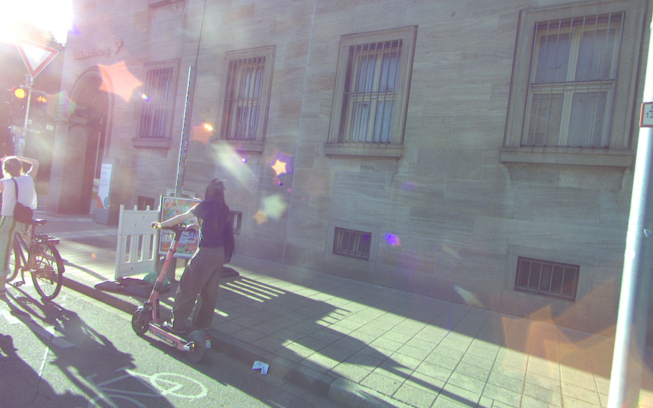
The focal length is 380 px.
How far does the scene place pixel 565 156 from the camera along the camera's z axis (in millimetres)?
5812

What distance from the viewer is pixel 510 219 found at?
6.20 m

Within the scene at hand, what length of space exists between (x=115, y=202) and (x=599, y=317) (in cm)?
1215

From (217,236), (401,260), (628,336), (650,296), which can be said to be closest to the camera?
(650,296)

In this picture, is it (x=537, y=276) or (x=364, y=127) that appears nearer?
(x=537, y=276)

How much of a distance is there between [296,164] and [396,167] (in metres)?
2.30

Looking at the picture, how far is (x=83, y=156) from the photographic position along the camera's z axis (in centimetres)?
1392

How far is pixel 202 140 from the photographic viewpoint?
9.94m

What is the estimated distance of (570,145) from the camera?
5.87 m

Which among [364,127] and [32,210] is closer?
[32,210]

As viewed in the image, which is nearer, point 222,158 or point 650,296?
point 650,296

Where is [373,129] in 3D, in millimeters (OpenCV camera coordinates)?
(945, -1465, 7818)

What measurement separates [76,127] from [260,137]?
8988 mm

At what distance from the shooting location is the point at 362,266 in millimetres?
7397

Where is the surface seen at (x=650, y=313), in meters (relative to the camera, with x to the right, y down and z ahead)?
(2.48, 0.81, 2.96)

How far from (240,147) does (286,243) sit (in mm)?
2550

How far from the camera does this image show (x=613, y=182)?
5581 millimetres

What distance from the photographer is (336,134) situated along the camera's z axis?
788 cm

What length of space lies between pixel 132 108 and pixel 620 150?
1192 centimetres

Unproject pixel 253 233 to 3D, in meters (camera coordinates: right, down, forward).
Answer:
(-1.71, 0.66, 8.83)

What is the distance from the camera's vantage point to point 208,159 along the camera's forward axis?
9.74 m

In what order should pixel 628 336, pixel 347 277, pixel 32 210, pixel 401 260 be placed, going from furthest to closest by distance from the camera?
pixel 347 277 → pixel 401 260 → pixel 628 336 → pixel 32 210

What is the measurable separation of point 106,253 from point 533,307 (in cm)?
791
